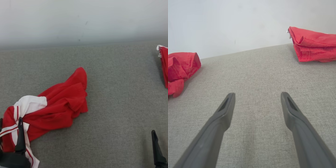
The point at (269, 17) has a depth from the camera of 0.515 m.
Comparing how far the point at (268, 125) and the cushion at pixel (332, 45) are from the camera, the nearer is the point at (268, 125).
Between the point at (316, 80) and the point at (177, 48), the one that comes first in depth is the point at (316, 80).
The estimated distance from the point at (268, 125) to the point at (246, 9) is 0.514 m.
